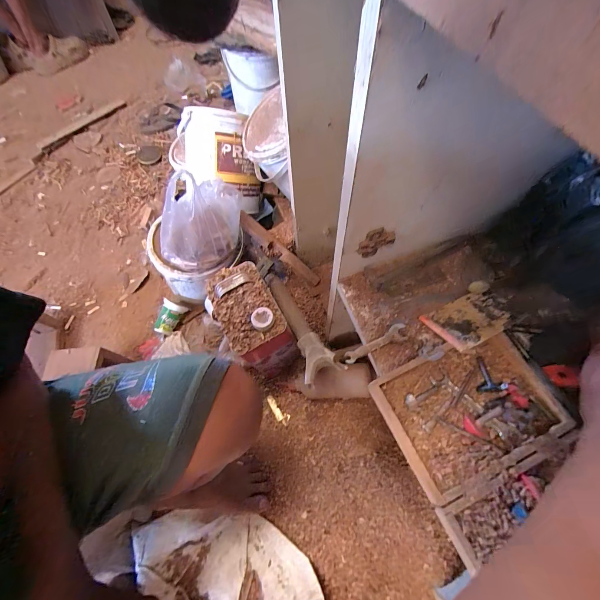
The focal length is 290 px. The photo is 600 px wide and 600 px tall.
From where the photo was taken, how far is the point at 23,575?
0.278 meters

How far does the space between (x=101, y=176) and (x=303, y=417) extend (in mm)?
1257

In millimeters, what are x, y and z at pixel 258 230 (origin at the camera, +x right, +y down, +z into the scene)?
(-91, -154, 652)

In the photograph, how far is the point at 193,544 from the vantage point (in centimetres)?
57.3

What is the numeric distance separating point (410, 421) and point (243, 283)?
36.8cm

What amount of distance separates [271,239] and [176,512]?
60.2cm

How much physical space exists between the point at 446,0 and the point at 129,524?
2.816ft

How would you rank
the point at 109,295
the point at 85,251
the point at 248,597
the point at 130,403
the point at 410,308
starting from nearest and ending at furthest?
the point at 130,403 → the point at 410,308 → the point at 248,597 → the point at 109,295 → the point at 85,251

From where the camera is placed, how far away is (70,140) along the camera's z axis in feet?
4.434

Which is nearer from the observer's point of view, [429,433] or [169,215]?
[429,433]

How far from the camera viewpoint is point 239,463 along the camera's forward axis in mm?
639

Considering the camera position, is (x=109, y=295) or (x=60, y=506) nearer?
(x=60, y=506)

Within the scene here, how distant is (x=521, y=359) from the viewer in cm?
33.8

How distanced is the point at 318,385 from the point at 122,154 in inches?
50.27

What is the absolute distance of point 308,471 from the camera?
618 millimetres

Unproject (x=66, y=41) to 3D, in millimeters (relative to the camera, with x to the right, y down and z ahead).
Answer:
(-1406, -1560, 1764)

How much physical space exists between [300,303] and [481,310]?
39.8 centimetres

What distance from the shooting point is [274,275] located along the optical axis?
2.322 feet

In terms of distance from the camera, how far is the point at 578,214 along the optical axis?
31.4cm

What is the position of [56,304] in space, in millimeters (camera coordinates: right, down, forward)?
(-757, 14, 909)

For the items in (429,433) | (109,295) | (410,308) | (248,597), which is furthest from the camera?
(109,295)

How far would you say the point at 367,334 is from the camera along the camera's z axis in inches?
14.78

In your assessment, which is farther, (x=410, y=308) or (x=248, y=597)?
(x=248, y=597)
